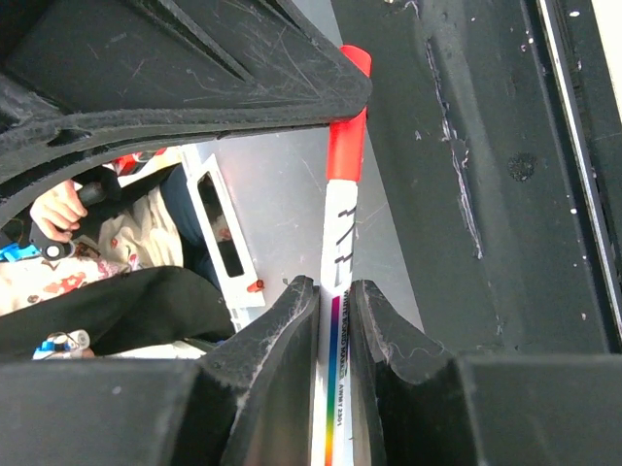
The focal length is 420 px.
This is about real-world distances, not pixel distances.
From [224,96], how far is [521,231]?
18.9cm

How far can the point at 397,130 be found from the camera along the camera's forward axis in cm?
28.7

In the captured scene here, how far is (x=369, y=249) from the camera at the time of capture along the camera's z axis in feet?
1.146

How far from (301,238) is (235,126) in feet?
1.069

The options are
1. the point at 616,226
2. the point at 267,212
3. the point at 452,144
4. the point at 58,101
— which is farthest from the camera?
the point at 267,212

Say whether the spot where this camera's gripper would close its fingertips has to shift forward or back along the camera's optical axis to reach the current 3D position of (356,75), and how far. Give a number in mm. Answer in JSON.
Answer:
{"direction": "back", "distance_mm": 25}

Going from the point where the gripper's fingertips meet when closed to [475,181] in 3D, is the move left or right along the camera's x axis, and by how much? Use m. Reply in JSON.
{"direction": "right", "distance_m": 0.091}

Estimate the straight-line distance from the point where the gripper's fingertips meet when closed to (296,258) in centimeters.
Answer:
31.4

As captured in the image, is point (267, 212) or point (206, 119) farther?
point (267, 212)

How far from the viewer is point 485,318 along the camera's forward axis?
269mm

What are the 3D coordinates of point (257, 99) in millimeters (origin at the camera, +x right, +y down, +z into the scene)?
(-14, -36, 115)

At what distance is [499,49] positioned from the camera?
213 millimetres

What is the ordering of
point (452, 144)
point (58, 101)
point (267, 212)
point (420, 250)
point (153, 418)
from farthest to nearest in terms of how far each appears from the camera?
point (267, 212), point (420, 250), point (452, 144), point (58, 101), point (153, 418)

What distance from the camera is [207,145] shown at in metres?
0.587

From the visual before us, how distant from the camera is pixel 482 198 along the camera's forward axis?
0.246 m

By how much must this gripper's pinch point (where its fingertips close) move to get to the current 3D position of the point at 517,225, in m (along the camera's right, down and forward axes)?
(0.110, -0.022, 0.083)

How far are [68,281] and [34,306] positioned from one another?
0.088 meters

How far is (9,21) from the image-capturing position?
9.1cm

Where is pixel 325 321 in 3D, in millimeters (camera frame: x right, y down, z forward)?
(5, 27, 128)

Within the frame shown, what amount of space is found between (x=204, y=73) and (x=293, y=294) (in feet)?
0.207

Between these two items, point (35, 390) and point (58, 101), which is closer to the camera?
point (35, 390)

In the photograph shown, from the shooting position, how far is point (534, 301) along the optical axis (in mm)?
236

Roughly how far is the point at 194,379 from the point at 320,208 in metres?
0.364

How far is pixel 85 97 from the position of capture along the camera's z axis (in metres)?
0.102

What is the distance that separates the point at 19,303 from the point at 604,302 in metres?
1.151

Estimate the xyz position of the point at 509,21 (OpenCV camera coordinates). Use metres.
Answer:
(0.101, -0.108, 0.205)
